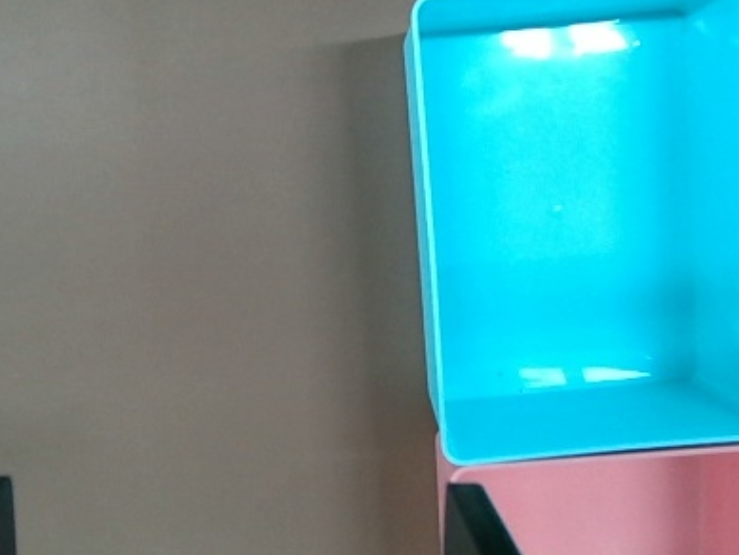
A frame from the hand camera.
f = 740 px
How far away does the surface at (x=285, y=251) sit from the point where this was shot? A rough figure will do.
23 inches
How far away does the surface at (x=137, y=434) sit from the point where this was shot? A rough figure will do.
24 inches
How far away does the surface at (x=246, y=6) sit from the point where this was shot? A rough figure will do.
22 inches
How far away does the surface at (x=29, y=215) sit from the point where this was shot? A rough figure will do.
22 inches
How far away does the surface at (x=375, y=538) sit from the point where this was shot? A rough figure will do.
25 inches
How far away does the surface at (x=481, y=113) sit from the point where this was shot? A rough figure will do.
23 inches
